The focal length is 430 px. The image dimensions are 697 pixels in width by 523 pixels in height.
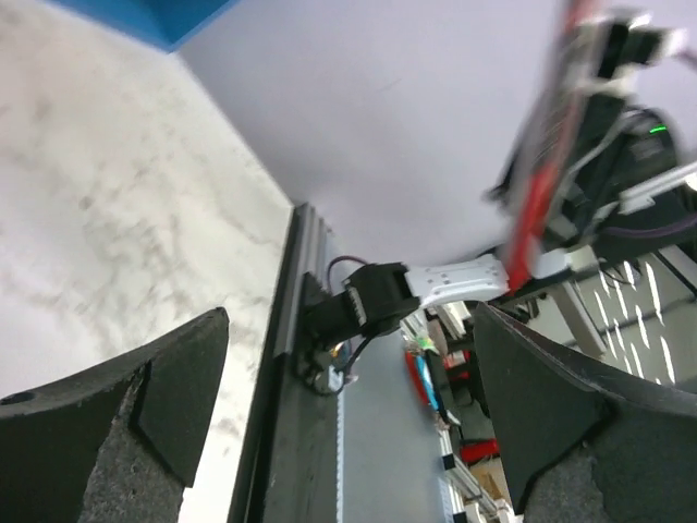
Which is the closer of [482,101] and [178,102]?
[178,102]

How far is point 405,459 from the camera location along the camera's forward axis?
69.4cm

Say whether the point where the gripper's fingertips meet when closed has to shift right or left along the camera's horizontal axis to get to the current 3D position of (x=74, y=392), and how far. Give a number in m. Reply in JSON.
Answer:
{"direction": "left", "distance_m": 0.049}

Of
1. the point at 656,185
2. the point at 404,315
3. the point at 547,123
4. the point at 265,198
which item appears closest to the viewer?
the point at 547,123

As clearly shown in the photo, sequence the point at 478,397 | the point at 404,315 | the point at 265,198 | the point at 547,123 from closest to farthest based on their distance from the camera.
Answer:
the point at 547,123, the point at 404,315, the point at 265,198, the point at 478,397

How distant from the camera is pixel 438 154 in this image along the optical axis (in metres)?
0.783

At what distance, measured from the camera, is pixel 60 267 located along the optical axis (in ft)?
0.980

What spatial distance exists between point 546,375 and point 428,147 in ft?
2.381

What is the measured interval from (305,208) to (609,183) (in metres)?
0.579

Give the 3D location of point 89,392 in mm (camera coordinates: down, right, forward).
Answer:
(23, -48, 76)

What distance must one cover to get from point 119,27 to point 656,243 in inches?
41.61

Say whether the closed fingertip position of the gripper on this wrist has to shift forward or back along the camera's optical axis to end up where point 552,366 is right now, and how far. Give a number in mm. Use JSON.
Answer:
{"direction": "back", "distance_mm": 59}

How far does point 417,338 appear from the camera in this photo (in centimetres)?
106.5

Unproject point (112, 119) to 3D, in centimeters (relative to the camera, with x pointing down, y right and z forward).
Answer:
(-14.2, -23.9, 41.6)

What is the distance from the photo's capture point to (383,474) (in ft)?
1.972

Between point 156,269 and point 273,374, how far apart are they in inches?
7.14

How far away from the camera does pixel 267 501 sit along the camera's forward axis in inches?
14.89

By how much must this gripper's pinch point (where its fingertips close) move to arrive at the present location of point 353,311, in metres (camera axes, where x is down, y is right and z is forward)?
(0.043, 0.000, 0.401)

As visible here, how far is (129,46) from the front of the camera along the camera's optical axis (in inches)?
19.67

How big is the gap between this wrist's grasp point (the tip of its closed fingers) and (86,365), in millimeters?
231

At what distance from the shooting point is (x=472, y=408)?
400.0cm

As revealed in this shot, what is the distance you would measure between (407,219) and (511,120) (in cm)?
26.3

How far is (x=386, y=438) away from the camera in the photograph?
0.662m

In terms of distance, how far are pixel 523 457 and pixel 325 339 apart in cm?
47.5

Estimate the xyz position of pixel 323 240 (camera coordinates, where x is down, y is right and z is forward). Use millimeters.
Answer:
(-43, -58, 801)

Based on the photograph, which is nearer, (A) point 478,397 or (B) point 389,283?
(B) point 389,283

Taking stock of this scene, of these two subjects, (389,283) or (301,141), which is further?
(301,141)
